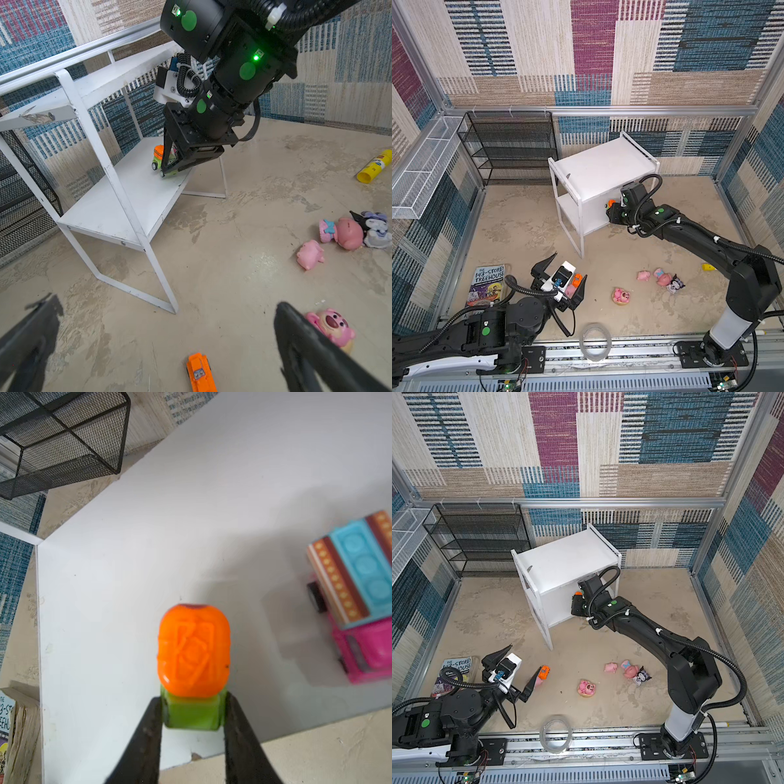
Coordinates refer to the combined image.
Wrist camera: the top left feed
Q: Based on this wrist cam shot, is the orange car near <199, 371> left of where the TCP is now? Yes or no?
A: no
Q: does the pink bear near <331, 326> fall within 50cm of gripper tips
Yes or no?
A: yes
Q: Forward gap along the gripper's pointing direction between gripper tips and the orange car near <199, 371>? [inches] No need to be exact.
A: roughly 4in
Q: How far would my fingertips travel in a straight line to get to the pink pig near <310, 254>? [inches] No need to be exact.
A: roughly 14in
